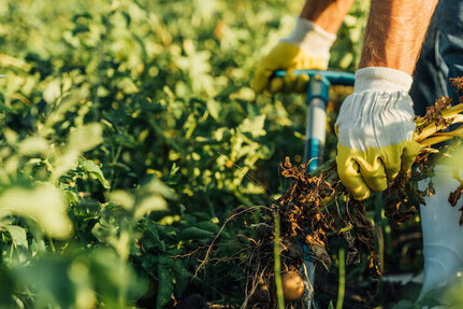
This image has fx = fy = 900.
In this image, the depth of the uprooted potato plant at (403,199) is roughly 1.31 m.
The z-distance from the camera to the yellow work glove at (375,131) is 1.24 m.
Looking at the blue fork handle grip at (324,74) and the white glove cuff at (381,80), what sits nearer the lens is the white glove cuff.
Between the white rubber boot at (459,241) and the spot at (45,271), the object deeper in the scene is the white rubber boot at (459,241).
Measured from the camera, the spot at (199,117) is 1.65 m away.
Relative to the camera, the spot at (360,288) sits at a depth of 1.50 m.
